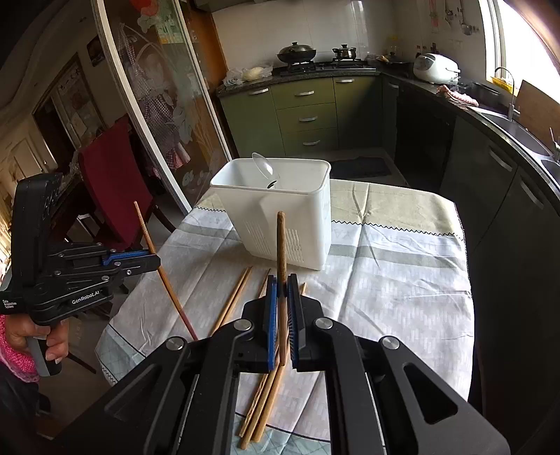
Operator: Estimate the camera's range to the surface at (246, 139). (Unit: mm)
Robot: I'd estimate 1683 mm.
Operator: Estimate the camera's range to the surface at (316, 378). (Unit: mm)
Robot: I'd estimate 219 mm.
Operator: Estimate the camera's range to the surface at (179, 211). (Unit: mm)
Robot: I'd estimate 1779 mm.
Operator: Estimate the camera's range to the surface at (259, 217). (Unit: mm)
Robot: I'd estimate 272 mm.
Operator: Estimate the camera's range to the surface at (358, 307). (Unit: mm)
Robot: I'd estimate 270 mm.
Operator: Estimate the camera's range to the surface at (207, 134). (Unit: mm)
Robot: I'd estimate 1268 mm.
